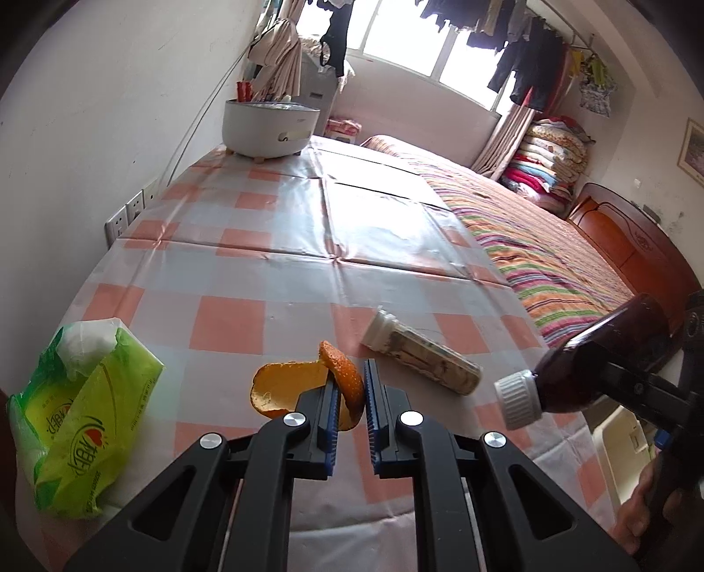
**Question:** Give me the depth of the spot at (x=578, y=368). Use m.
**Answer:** around 0.090 m

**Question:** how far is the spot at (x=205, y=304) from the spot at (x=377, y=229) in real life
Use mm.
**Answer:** around 261 mm

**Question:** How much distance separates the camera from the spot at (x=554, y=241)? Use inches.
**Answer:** around 33.5 in

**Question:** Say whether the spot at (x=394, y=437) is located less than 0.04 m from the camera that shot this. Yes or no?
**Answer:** no

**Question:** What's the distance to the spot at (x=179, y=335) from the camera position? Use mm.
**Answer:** around 172 mm

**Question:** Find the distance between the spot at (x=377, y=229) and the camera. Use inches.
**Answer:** around 15.0 in

